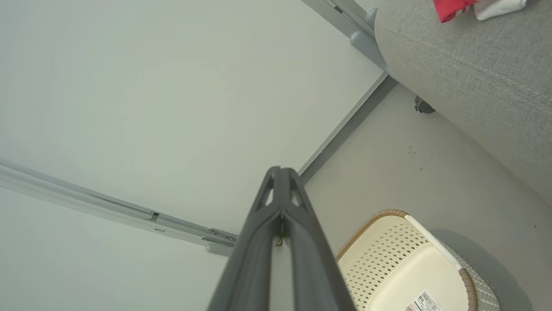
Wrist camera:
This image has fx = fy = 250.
Query: What's the distance to the point at column 354, row 25 from the camera position? Use a full sentence.
Result: The point at column 354, row 25 lies at roughly 0.68 m from the camera.
Query: Compared with the point at column 338, row 124, is the point at column 155, row 201 farther from the camera? Reply YES or NO.
Result: YES
Query: Could you estimate how far the point at column 211, row 216 is from the camera? Use a full sentence.
Result: Seen from the camera, the point at column 211, row 216 lies at a depth of 1.08 m.
Query: Work out how far the point at column 222, row 74 is from the camera's viewpoint. Use a full sentence.
Result: Measured from the camera, the point at column 222, row 74 is 0.72 m away.
Query: Need depth of the point at column 150, row 92 from the camera. Use a full sentence.
Result: The point at column 150, row 92 sits 0.74 m from the camera.
